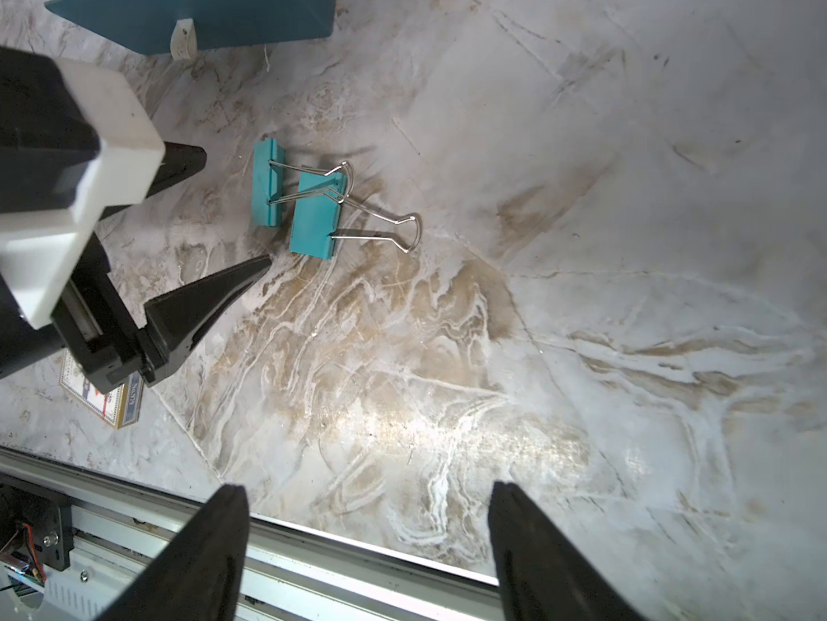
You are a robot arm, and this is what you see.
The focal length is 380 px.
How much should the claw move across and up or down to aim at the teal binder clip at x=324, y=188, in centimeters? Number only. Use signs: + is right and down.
-3.1, -3.5
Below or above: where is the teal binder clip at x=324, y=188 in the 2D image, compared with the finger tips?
above
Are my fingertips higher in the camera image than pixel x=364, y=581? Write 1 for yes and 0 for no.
1
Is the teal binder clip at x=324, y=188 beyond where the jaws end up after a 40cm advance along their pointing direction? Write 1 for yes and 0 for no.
0
